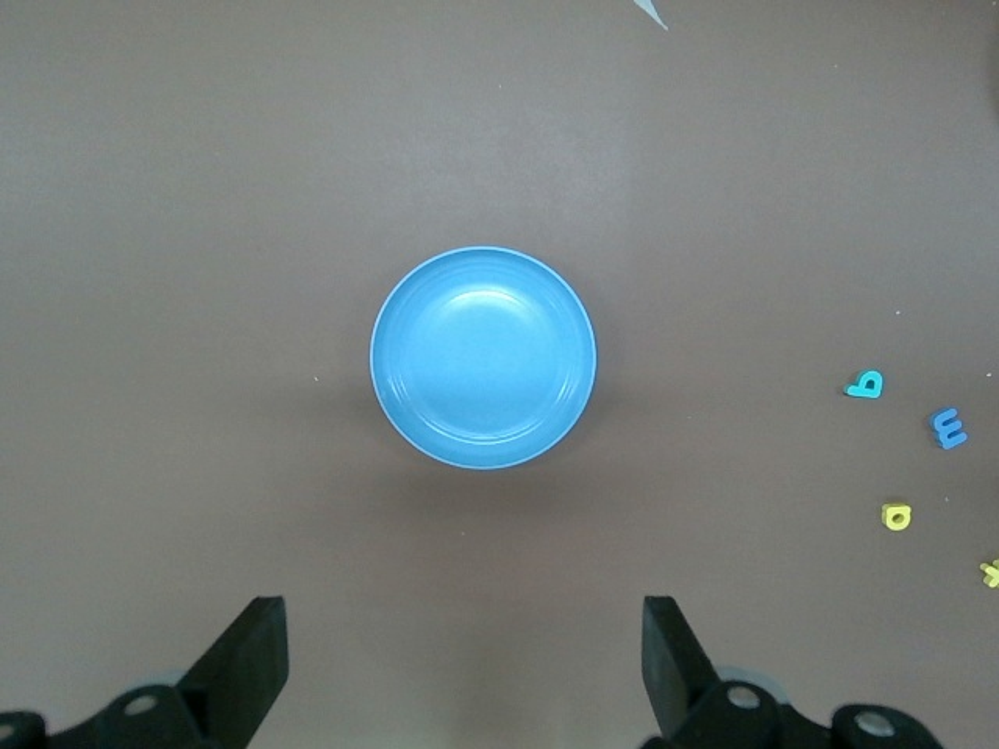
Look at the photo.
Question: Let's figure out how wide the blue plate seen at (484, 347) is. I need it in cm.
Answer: 19.7 centimetres

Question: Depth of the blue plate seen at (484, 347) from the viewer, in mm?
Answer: 547 millimetres

